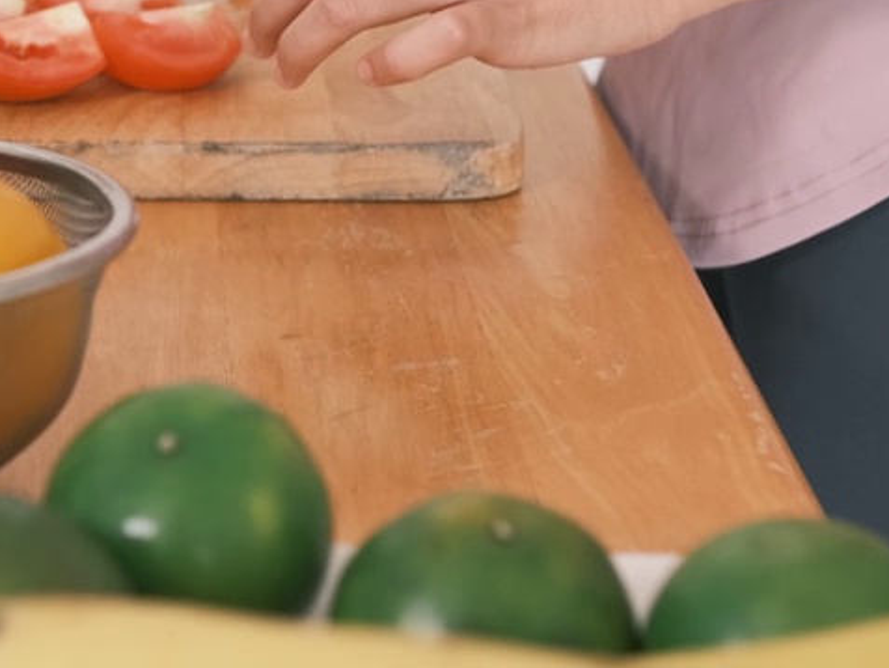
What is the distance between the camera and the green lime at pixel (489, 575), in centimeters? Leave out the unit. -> 55.5
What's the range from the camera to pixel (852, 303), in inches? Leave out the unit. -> 41.0
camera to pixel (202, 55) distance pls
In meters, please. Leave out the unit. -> 1.038
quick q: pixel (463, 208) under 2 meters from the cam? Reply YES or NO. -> YES.
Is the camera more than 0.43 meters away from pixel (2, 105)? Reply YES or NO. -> YES.
